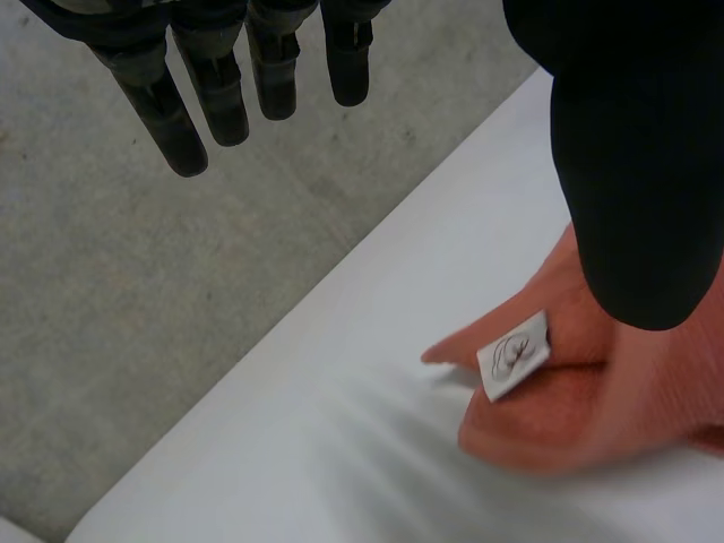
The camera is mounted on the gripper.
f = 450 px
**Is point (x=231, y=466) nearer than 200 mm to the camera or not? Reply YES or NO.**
NO

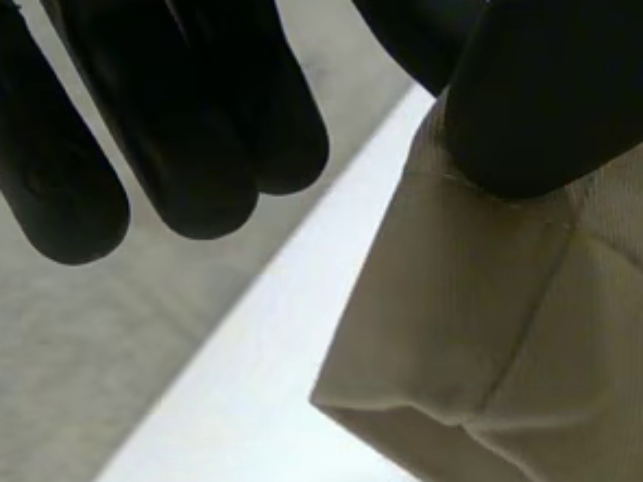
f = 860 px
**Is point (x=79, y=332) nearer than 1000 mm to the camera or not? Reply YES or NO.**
YES

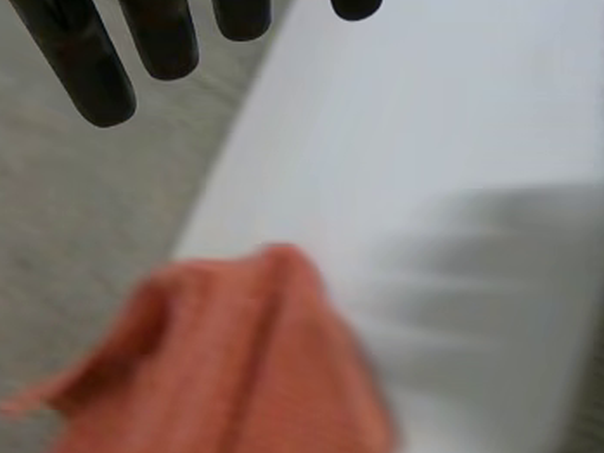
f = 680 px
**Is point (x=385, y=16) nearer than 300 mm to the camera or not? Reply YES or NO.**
NO

